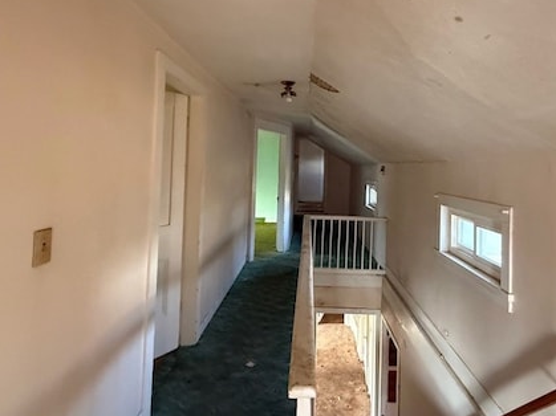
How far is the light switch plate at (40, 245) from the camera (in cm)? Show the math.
Opposite edges: (42, 228), (41, 266)
True span ≈ 11.9 cm
Span in the image = √((42 − 41)² + (266 − 228)²) = 38 px
Focal length ≈ 430 px
Depth = focal length × true span ÷ span in the image = 430 × 11.9 ÷ 38 = 134.7 cm
